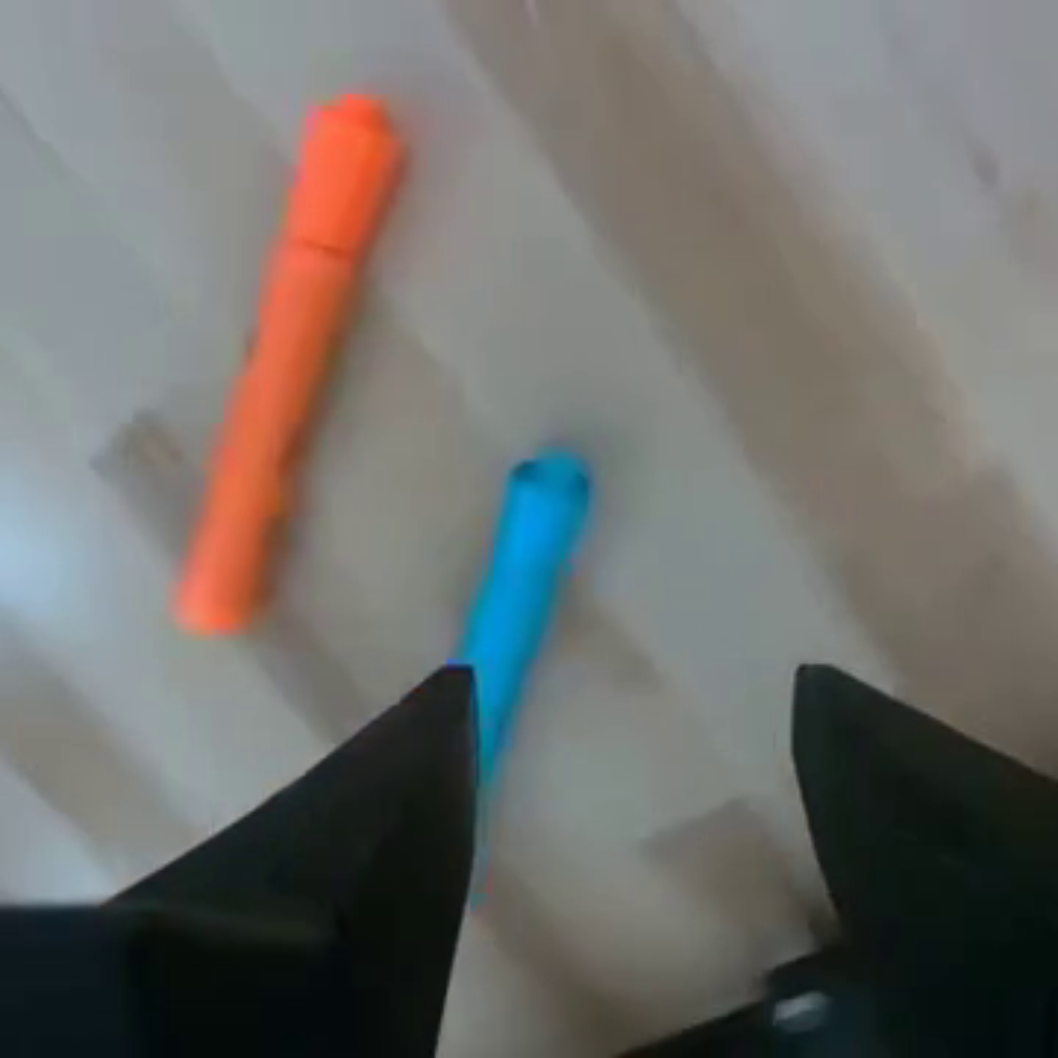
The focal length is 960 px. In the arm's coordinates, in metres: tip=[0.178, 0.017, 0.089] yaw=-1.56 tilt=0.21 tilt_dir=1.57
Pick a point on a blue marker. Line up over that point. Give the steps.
Blue marker: at (551, 483)
Spot straight below the gripper: (695, 455)
Error right in the picture ~ -0.029 m
Error up in the picture ~ -0.005 m
Picture right, in the arm's axes = (cos(yaw), sin(yaw)) = (cos(-1.56), sin(-1.56)) = (0.011, -1.000)
Picture up, in the arm's axes = (-sin(yaw), cos(yaw)) = (1.000, 0.011)
Move = error right * picture right + error up * picture up = -0.029 * (0.011, -1.000) + (-0.005) * (1.000, 0.011) = (-0.005, 0.029) m
Goal = tip + move = (0.178, 0.017) + (-0.005, 0.029) = (0.173, 0.046) m
Length of the move = sqrt((-0.005)**2 + 0.029**2) = 0.029 m
Lined up to begin with (within 0.02 m)? 0.029 >= 0.02, so no
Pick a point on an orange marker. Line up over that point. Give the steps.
Orange marker: at (342, 180)
Spot straight below the gripper: (695, 455)
Error right in the picture ~ -0.070 m
Error up in the picture ~ 0.055 m
Picture right, in the arm's axes = (cos(yaw), sin(yaw)) = (cos(-1.56), sin(-1.56)) = (0.011, -1.000)
Picture up, in the arm's axes = (-sin(yaw), cos(yaw)) = (1.000, 0.011)
Move = error right * picture right + error up * picture up = -0.070 * (0.011, -1.000) + 0.055 * (1.000, 0.011) = (0.054, 0.071) m
Goal = tip + move = (0.178, 0.017) + (0.054, 0.071) = (0.232, 0.088) m
Length of the move = sqrt(0.054**2 + 0.071**2) = 0.089 m
Lined up to begin with (within 0.02 m)? 0.089 >= 0.02, so no
